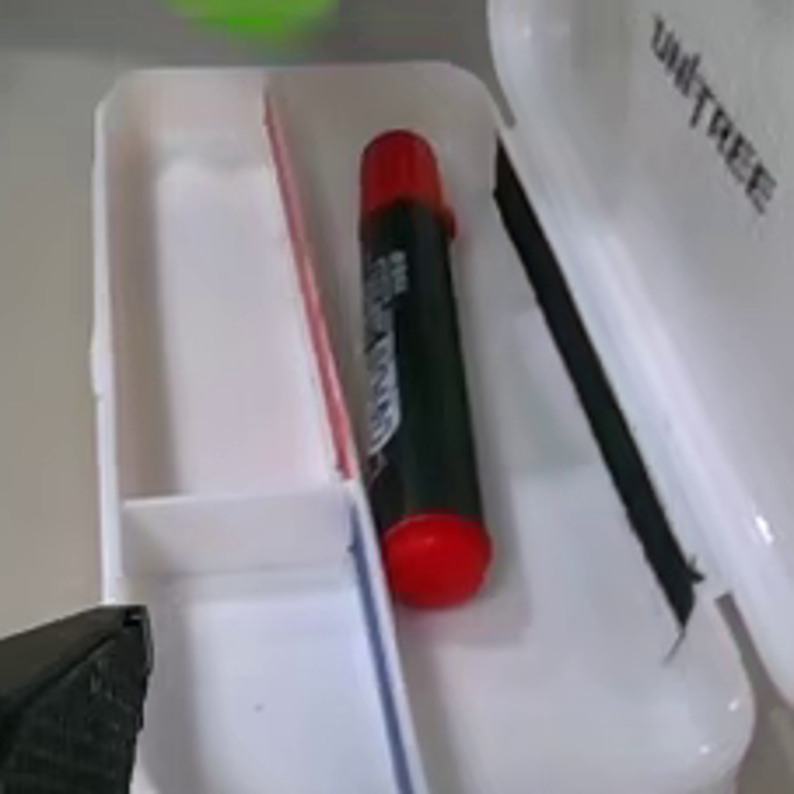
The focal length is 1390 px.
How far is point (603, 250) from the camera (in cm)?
25.0
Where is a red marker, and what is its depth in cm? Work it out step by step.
Pixel: (424, 484)
Edges: (367, 375), (464, 364)
Size in the image = sqrt((464 - 367)**2 + (375 - 364)**2) = 98 px
Actual size ~ 1.6 cm
Distance = focal length * actual size / size in the image = 1390 * 1.6 / 98 = 22.7 cm
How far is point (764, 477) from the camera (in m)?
0.196
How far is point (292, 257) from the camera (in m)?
0.275
